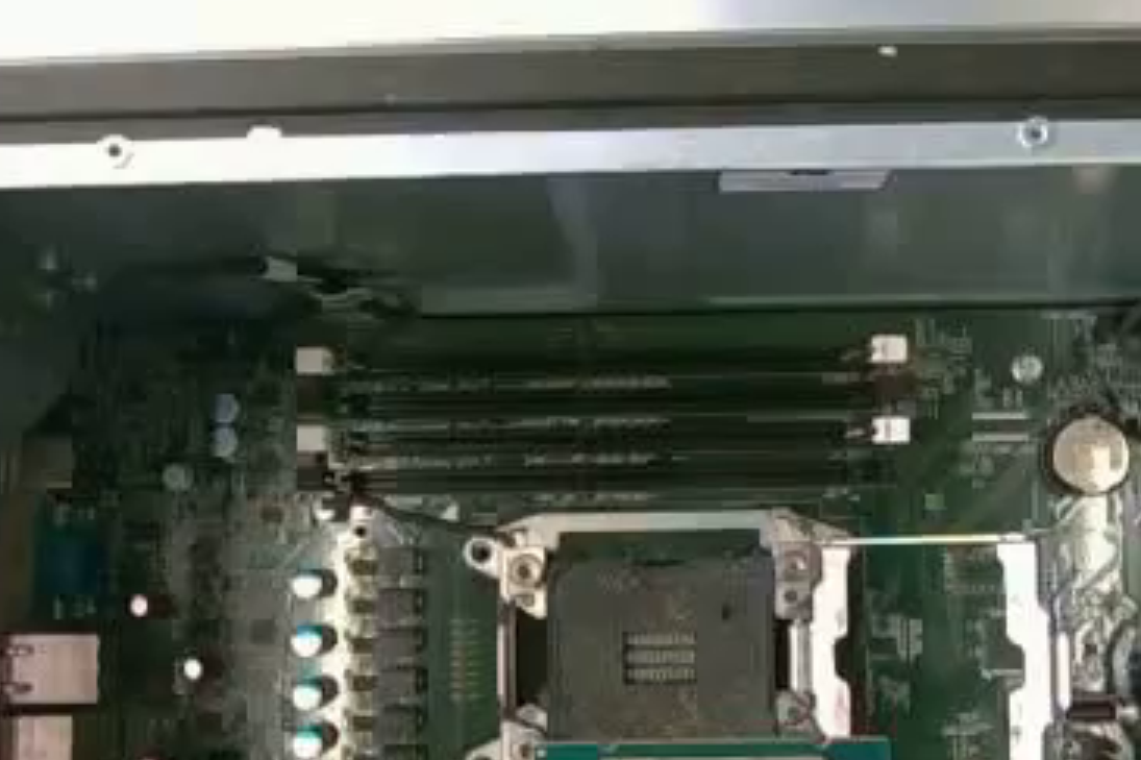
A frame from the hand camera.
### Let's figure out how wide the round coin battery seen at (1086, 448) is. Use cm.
Best guess: 2.2 cm.

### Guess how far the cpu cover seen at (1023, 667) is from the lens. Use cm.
Close to 32.4 cm.

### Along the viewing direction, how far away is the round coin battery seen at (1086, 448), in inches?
Close to 12.7 in.

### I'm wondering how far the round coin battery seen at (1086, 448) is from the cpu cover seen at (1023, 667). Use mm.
They're about 59 mm apart.

